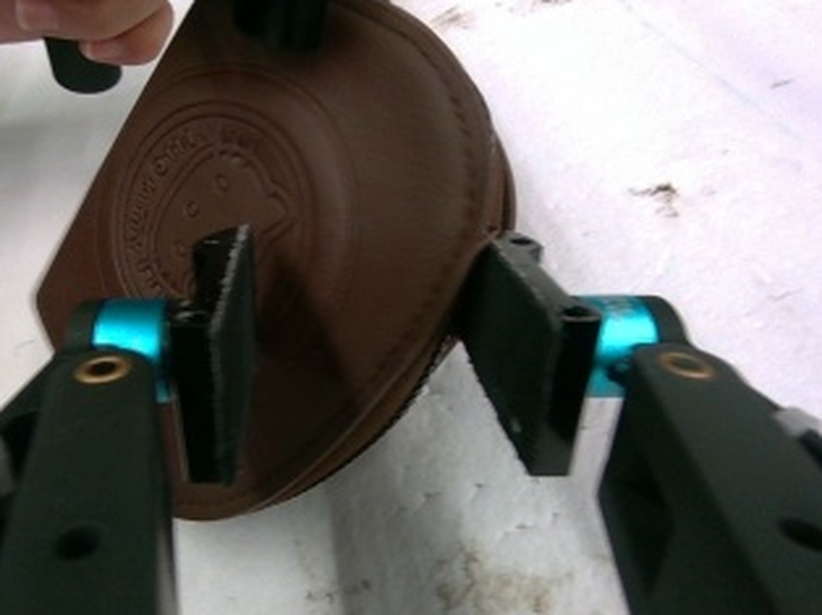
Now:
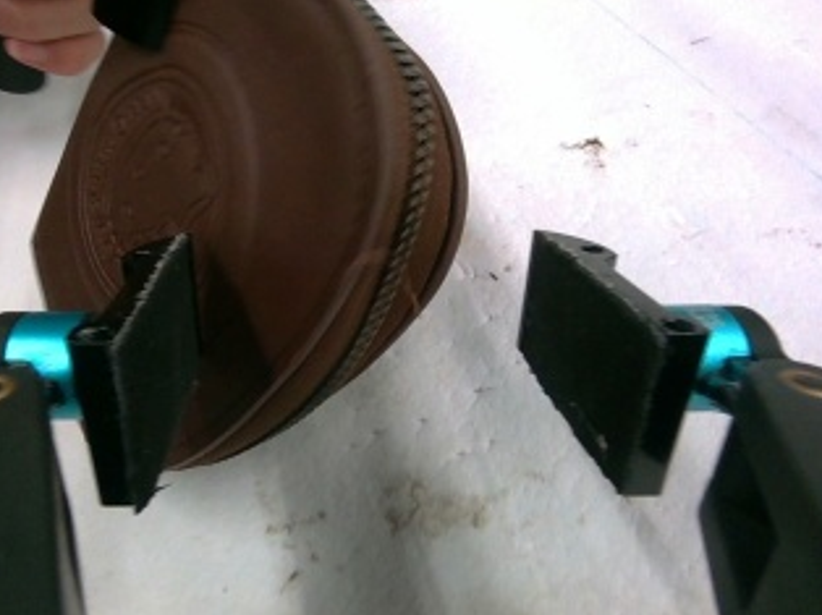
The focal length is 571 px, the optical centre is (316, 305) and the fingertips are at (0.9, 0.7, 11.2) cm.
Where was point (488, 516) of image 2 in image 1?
[552, 602]
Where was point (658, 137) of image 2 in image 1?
[738, 186]
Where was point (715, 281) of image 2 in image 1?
[809, 349]
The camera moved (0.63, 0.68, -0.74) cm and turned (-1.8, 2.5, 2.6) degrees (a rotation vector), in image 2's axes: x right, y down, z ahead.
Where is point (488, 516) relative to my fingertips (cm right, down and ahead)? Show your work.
In image 1: (552, 602)
Lens distortion: small
Corrected for the turn = (552, 602) rotated by (1.8, -2.5, -2.6) degrees = (532, 565)
Parallax in y = 565 - 516 = 49 px
Pixels from centre = 565 - 305 = 260 px
Depth = (focal length * move down - pixels from centre * move ahead) / parallax = (571 * 0.68 - 260 * (-0.74)) / 49 = (388.28 - (-192.4)) / 49 = 580.68 / 49 = 11.9 cm
Right of the camera = (x - centre x) * depth / focal length = (488 - 316) * 11.9 / 571 = 3.6 cm
Down from the camera = (y - centre y) * depth / focal length = (516 - 305) * 11.9 / 571 = 4.4 cm
From the fingertips = (right, down, depth) - fingertips = (3.6, 4.4, 11.9) - (0.9, 0.7, 11.2) = (2.7, 3.7, 0.7) cm
Is that point where the fingertips would close? no
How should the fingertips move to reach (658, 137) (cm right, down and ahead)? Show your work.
In image 1: (738, 186)
Lens distortion: small
Corrected for the turn = (738, 186) rotated by (1.8, -2.5, -2.6) degrees = (698, 153)
Parallax in x = 698 - 658 = 40 px
Pixels from centre = 698 - 316 = 382 px
Depth = (focal length * move right - pixels from centre * move ahead) / parallax = (571 * 0.63 - 382 * (-0.74)) / 40 = (359.73 - (-282.68)) / 40 = 642.41 / 40 = 16.1 cm
Right of the camera = (x - centre x) * depth / focal length = (658 - 316) * 16.1 / 571 = 9.6 cm
Down from the camera = (y - centre y) * depth / focal length = (137 - 305) * 16.1 / 571 = -4.7 cm
From the fingertips = (right, down, depth) - fingertips = (9.6, -4.7, 16.1) - (0.9, 0.7, 11.2) = (8.7, -5.4, 4.9) cm
Is that point where the fingertips would close? no
